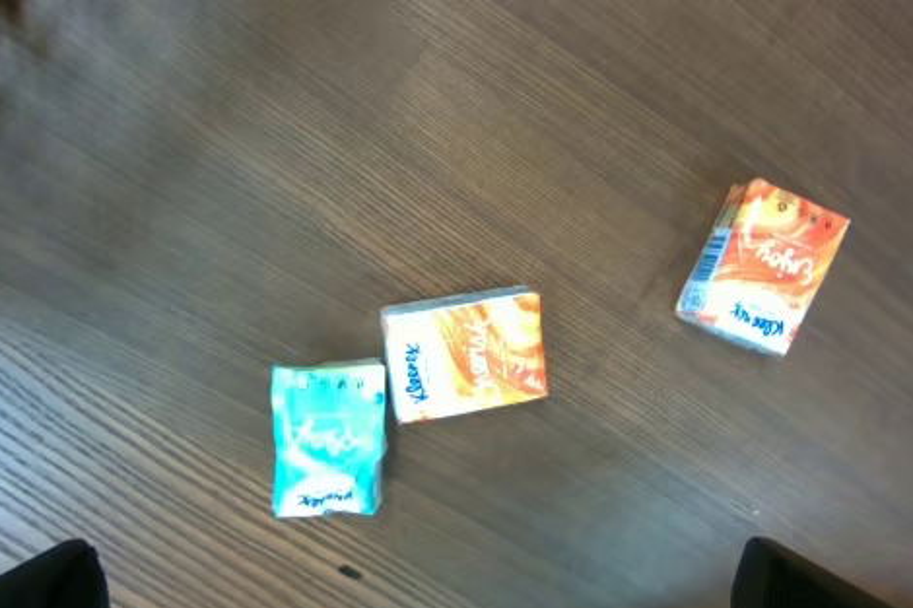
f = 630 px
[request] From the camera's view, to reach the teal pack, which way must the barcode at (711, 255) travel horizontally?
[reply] left
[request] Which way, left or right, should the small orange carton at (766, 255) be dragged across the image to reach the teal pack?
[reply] left
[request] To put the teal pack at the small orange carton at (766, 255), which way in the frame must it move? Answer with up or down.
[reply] up
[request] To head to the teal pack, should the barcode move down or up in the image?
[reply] down
